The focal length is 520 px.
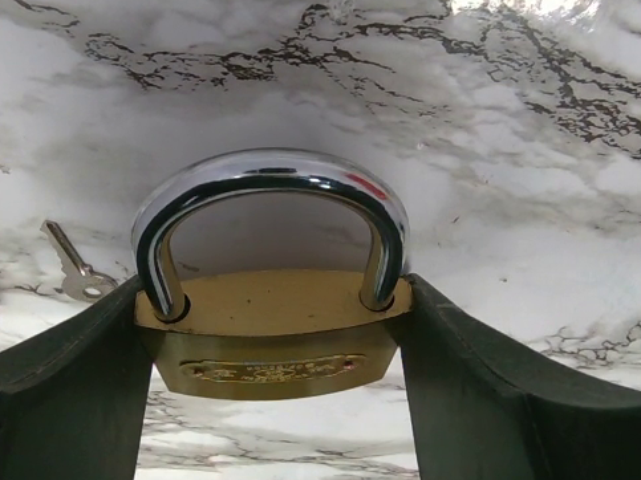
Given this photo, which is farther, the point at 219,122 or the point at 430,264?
the point at 430,264

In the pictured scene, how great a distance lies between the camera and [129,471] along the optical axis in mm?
125

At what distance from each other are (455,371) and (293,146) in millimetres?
58

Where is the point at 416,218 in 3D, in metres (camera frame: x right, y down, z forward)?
(0.024, -0.006, 0.134)

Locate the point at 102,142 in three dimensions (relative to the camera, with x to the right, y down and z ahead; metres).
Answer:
(-0.048, -0.022, 0.112)

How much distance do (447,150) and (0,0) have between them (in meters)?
0.09

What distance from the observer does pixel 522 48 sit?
0.327 feet

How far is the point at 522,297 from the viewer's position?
162mm

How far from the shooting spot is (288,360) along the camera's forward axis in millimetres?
129

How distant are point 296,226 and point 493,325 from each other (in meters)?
0.08

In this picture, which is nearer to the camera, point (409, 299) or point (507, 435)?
point (507, 435)

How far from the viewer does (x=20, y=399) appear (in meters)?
0.08

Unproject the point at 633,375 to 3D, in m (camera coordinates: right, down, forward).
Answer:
(0.120, 0.052, 0.204)

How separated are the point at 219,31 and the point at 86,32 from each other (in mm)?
25

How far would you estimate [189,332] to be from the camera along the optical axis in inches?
4.77

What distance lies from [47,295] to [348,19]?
119mm

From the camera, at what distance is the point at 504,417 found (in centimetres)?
7.8

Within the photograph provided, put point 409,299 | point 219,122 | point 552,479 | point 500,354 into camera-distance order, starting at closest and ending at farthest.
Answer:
point 552,479, point 500,354, point 219,122, point 409,299

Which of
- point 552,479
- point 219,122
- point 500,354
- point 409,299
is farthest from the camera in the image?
point 409,299

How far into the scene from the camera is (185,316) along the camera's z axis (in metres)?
0.12

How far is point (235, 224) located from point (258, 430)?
133mm

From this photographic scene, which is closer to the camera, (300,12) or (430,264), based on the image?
(300,12)

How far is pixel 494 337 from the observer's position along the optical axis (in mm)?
97
